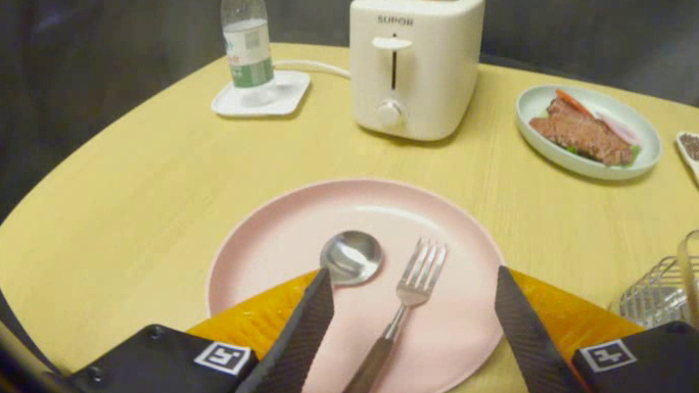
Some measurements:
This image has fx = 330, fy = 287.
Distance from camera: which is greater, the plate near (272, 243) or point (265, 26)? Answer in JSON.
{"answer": "point (265, 26)"}
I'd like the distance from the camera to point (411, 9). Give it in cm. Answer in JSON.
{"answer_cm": 26.5}
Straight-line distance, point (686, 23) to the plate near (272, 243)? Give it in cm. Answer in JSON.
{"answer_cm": 81.6}
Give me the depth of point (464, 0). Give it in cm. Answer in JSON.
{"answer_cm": 29.6}
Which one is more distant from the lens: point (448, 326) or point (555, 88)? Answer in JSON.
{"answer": "point (555, 88)"}
